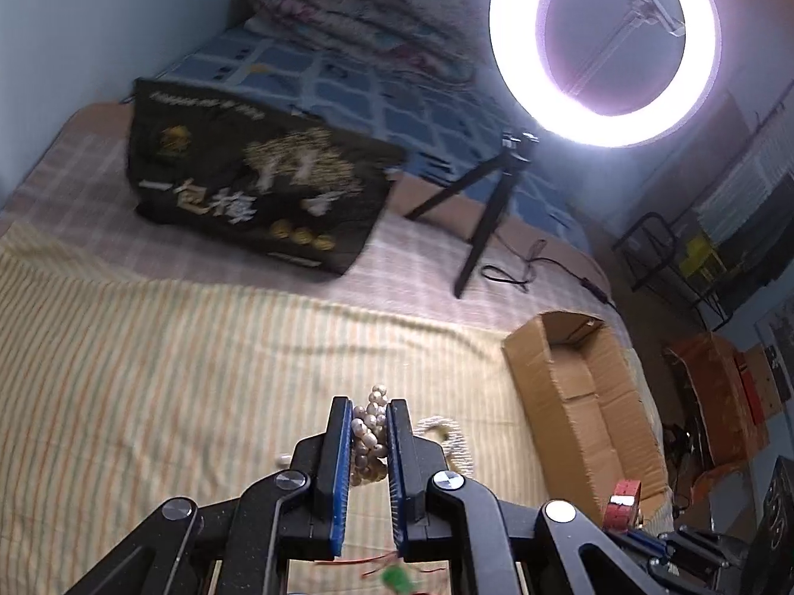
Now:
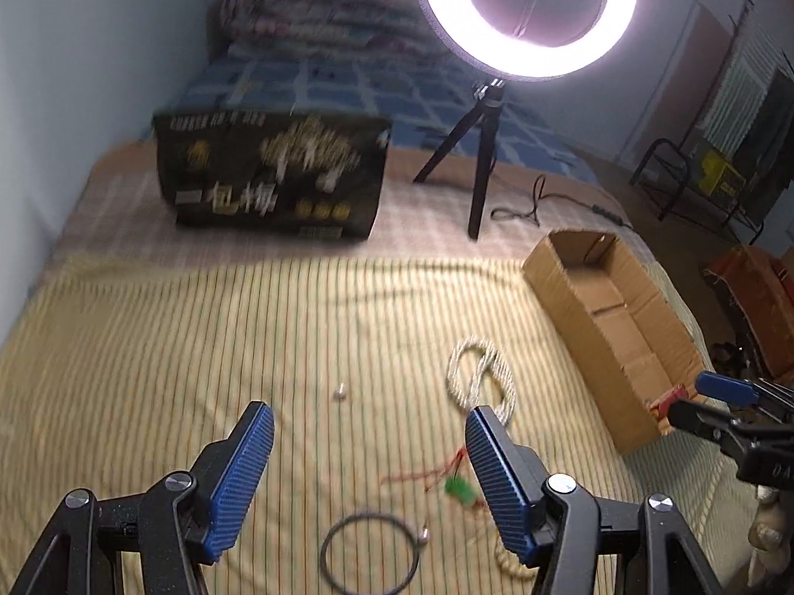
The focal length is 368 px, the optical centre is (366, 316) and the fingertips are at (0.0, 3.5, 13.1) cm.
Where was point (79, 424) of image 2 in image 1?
out of view
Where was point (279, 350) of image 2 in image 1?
[223, 397]
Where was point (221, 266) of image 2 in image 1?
[175, 277]
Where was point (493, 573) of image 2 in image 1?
out of view
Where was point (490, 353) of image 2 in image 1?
[454, 436]
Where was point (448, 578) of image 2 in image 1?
out of view
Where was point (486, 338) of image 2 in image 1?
[453, 416]
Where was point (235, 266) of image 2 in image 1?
[190, 281]
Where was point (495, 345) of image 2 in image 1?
[461, 424]
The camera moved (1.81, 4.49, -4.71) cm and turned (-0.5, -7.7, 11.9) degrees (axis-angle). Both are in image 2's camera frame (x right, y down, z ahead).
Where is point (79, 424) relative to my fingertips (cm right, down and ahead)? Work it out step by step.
In image 1: out of view, so can't triangulate
Depth by eye ≈ 22.9 cm
Right of the camera ≈ -24.1 cm
Down from the camera ≈ 9.1 cm
Offset = (right, down, depth) − fingertips = (-24.1, 9.1, 22.9) − (0.0, 3.5, 13.1) = (-24.1, 5.6, 9.8) cm
Between the fingers? no
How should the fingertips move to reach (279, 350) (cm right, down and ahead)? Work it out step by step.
In image 1: (223, 397)
Lens distortion: too large to triangulate
Depth by eye ≈ 31.2 cm
Right of the camera ≈ -7.5 cm
Down from the camera ≈ 3.0 cm
Offset = (right, down, depth) − fingertips = (-7.5, 3.0, 31.2) − (0.0, 3.5, 13.1) = (-7.5, -0.5, 18.1) cm
Between the fingers? no
